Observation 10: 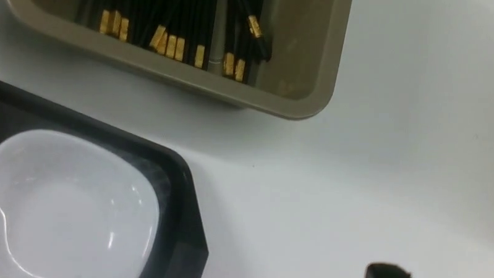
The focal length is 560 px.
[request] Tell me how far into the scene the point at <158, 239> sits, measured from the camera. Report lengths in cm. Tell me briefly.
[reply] 41.2cm, roughly.
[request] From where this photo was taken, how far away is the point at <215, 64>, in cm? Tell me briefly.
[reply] Its depth is about 47.4cm.
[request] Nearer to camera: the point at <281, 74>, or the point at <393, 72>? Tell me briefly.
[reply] The point at <281, 74> is nearer.
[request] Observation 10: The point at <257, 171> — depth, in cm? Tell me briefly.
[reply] Maybe 46.6cm.
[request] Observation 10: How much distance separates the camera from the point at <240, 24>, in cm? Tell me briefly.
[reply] Depth: 49.2cm.
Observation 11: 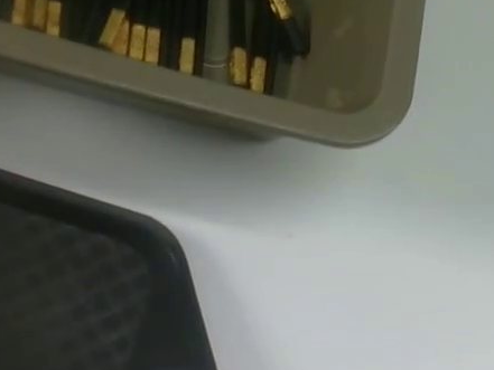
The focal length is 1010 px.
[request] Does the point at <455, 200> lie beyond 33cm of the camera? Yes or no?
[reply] Yes
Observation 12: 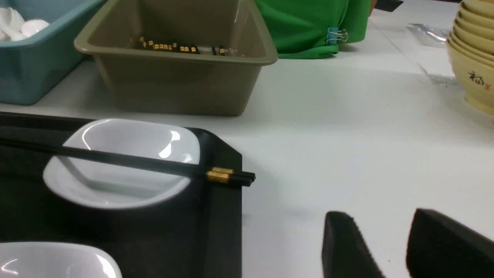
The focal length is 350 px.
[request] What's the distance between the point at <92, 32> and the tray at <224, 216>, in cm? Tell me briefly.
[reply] They're about 27.6cm apart.
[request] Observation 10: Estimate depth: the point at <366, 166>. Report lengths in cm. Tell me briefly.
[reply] Roughly 49.6cm from the viewpoint.
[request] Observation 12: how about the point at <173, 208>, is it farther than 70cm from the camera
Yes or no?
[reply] No
